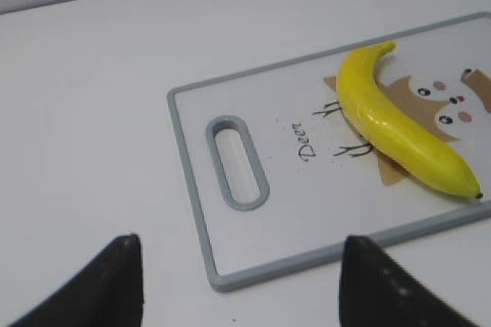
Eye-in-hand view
claw tip to the banana seen at (393, 132) distance ... 325 millimeters
